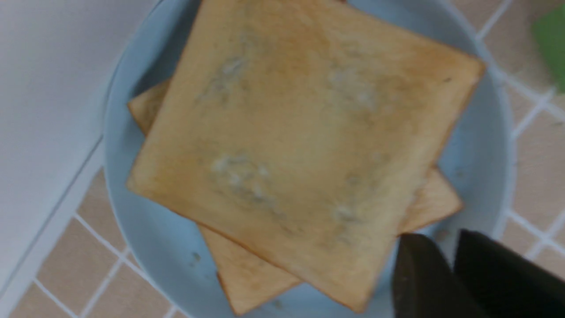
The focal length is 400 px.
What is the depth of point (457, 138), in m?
0.19
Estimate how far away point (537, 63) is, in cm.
18.9
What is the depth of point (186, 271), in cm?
21.2
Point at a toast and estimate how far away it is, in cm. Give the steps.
Position in the image: (314, 103)
Edges: (178, 64), (419, 187)
Size in pixels = √((419 − 178)² + (187 − 64)²) = 271 px
Real size ≈ 11.3 cm
Depth = focal length × real size ÷ size in pixels = 400 × 11.3 ÷ 271 = 16.7 cm
